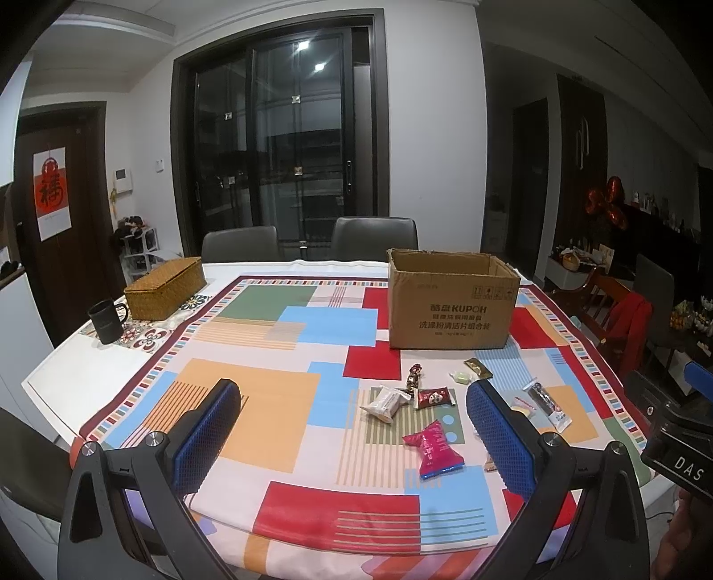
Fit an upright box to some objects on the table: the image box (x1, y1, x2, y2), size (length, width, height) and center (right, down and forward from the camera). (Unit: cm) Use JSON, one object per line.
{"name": "red snack packet", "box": [402, 420, 464, 480], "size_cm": [6.8, 5.4, 2.9], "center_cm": [9.4, 19.2, 28.1]}
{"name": "white candy wrapper", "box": [361, 385, 411, 424], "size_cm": [6.1, 4.0, 2.5], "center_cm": [4.4, 16.0, 35.8]}
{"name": "red snack packet", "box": [414, 387, 455, 409], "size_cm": [5.7, 1.9, 1.8], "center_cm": [11.4, 15.8, 36.7]}

